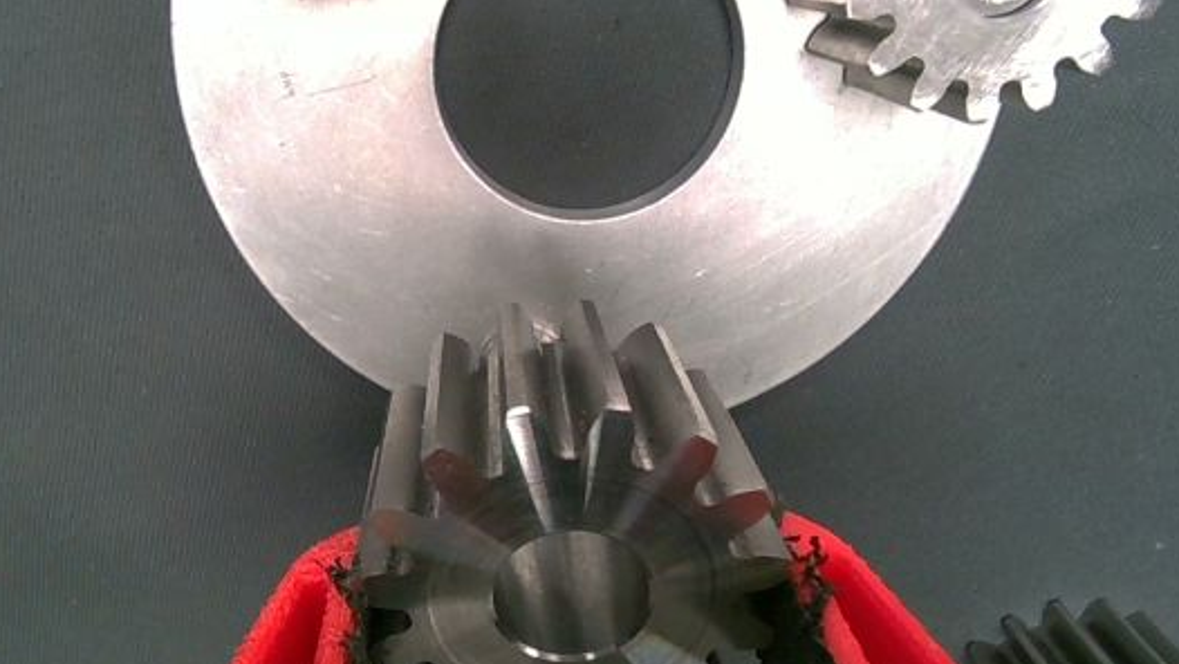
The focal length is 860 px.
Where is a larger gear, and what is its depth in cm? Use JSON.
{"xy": [572, 535], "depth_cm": 8.2}
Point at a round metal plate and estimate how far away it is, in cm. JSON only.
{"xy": [348, 196], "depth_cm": 14.8}
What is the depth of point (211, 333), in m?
0.167
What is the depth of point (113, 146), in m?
0.153
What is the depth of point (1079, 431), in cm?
17.4
